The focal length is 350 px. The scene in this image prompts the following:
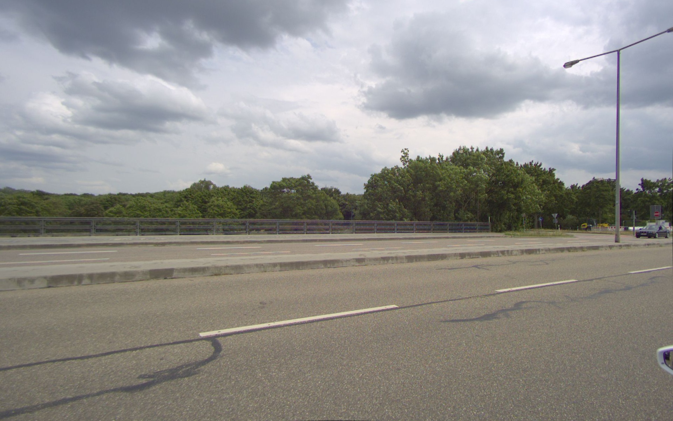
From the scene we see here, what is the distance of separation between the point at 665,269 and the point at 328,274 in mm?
9767

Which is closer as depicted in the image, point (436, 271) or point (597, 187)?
point (436, 271)

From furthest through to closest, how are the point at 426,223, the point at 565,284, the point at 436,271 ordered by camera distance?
the point at 426,223
the point at 436,271
the point at 565,284

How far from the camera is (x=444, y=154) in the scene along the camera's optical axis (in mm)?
43401

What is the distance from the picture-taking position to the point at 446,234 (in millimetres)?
28401

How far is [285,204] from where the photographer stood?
246ft

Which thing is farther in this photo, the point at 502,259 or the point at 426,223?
the point at 426,223

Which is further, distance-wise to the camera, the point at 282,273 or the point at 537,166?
the point at 537,166

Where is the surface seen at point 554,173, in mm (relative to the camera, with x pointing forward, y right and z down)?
(73626, 46013, -8030)

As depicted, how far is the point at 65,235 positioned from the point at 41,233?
1230 millimetres

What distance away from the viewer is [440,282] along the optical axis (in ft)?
24.5

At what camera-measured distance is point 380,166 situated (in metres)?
36.0

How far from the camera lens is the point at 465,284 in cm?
732

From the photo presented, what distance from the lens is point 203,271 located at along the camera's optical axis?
7.40m

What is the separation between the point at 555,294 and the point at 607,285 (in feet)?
6.67

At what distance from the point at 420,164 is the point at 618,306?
29.7 m

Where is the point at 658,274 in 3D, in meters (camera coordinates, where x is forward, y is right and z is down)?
(9.16, 8.47, 1.56)

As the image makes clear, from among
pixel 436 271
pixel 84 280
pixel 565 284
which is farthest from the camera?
pixel 436 271

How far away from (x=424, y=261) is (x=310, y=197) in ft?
200

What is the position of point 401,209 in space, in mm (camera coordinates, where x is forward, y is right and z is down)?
(33376, 6019, -321)

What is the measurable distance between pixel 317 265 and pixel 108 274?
4.45 m

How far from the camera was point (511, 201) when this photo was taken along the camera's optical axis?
44078 mm

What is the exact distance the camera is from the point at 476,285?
7201 millimetres
